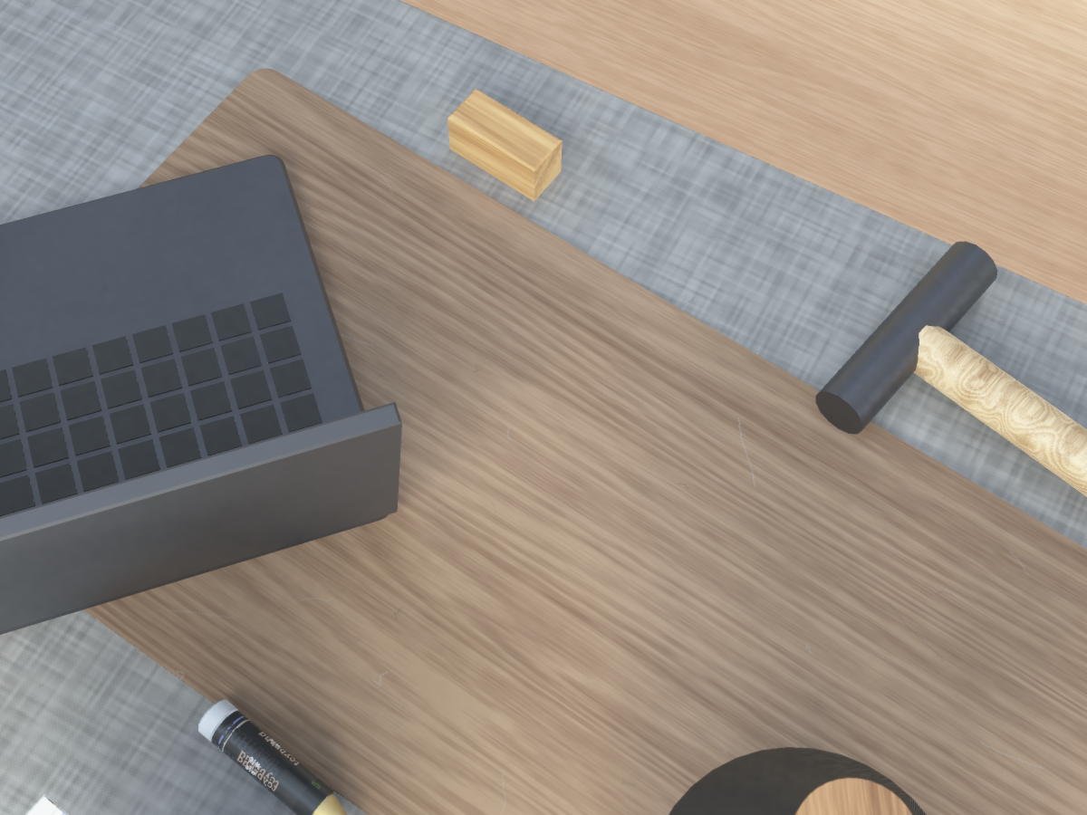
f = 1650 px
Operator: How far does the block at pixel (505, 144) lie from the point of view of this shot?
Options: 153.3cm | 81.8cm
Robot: 81.8cm
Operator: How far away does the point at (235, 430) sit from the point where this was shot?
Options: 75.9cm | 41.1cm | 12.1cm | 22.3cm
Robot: 75.9cm
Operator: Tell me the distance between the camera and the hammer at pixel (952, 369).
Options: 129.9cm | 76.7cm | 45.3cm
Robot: 76.7cm
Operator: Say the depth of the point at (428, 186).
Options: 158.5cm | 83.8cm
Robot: 83.8cm
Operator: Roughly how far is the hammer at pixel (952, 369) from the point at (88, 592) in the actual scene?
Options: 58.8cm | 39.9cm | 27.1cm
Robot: 39.9cm
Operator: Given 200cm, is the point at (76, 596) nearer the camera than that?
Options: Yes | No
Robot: Yes
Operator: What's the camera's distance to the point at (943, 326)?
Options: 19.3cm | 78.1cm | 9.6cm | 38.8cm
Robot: 78.1cm
